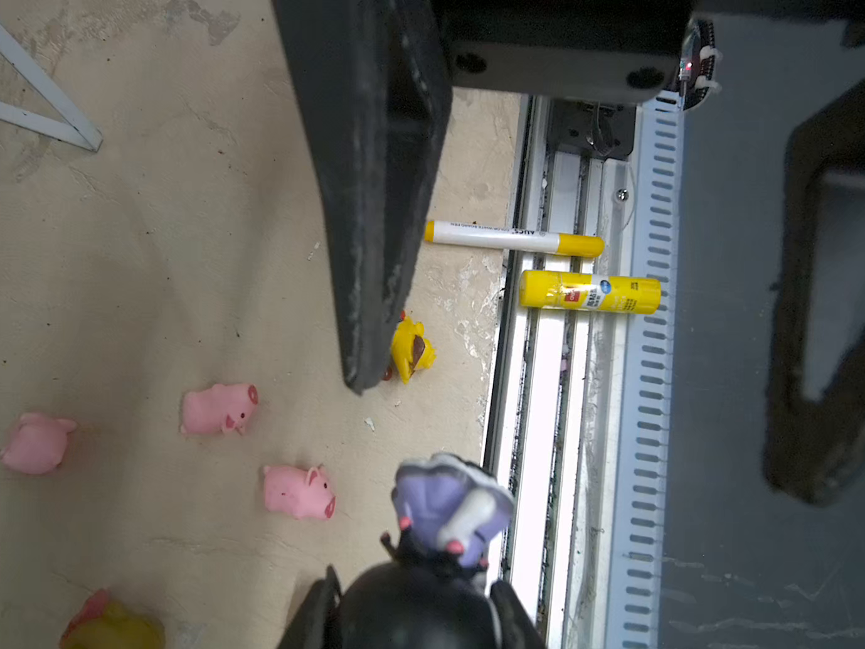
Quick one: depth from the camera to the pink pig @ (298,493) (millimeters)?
260 millimeters
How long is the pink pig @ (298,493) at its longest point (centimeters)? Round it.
4 centimeters
